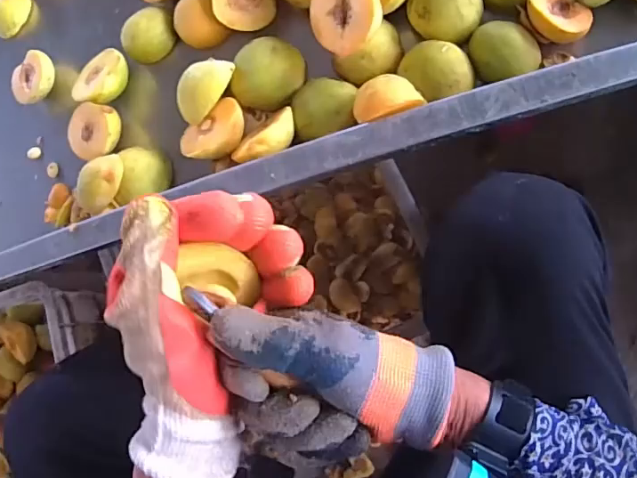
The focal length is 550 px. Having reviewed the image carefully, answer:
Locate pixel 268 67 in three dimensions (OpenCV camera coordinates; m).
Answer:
(-0.039, -0.140, 0.431)

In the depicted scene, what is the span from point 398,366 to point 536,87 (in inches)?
8.68

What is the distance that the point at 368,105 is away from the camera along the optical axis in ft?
1.27

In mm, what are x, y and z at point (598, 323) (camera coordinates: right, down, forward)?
(179, 52, 312)

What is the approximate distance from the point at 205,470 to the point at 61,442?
0.664 ft

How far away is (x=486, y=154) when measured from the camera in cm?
78.9

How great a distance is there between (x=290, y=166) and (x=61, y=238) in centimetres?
21.4

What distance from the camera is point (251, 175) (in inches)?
15.90

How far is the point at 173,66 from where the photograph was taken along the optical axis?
1.673ft

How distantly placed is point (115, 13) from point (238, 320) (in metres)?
0.40

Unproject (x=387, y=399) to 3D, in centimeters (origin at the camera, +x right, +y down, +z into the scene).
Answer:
(3.8, 8.5, 28.3)

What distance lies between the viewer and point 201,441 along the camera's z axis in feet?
1.00

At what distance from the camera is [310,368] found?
0.904 ft

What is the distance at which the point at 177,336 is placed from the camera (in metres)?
0.28

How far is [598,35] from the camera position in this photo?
0.40 meters

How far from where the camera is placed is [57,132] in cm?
52.0

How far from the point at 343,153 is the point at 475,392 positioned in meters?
0.19

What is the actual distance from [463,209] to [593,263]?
9.6 centimetres
